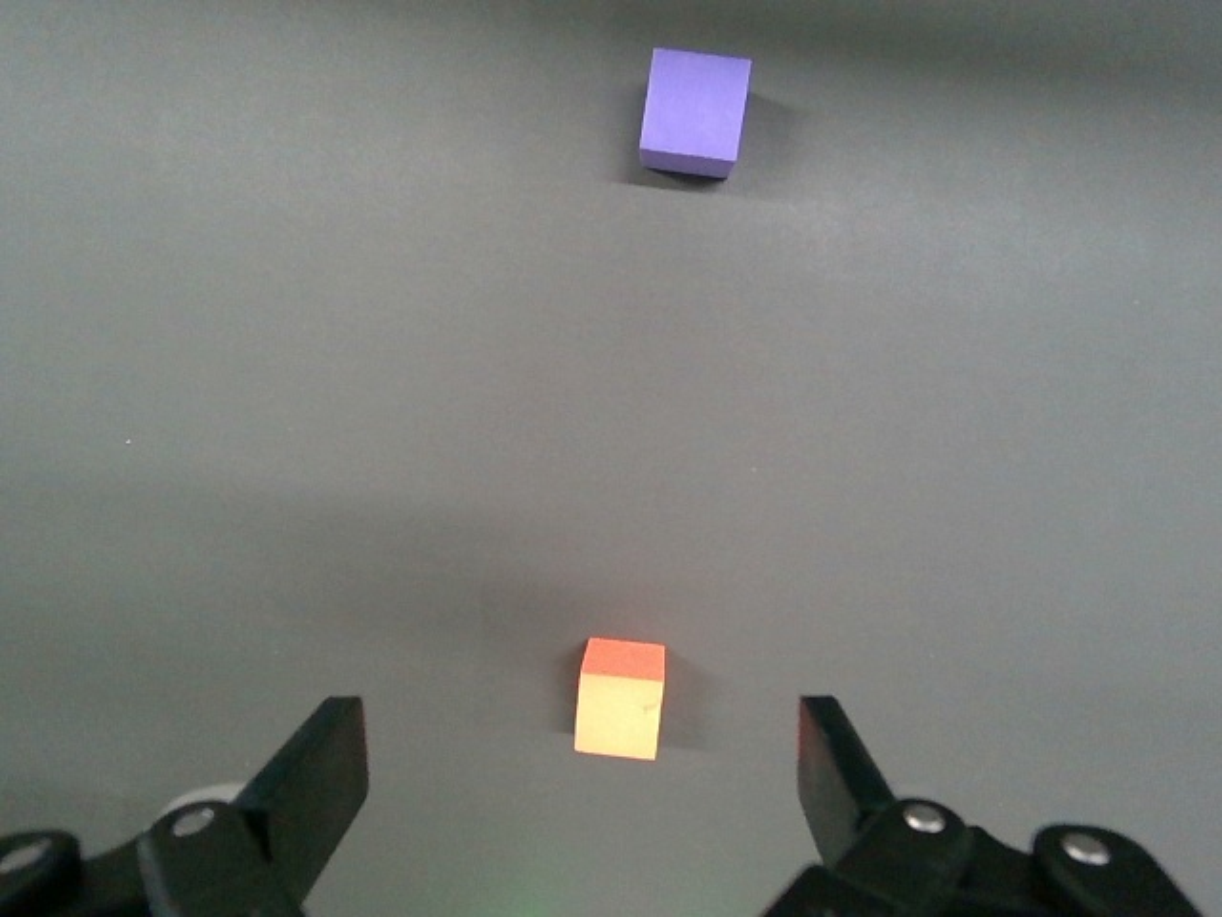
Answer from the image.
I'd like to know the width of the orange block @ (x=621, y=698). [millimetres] 61 mm
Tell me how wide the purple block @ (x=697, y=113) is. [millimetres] 62 mm
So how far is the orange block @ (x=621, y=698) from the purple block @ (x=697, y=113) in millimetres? 391 mm
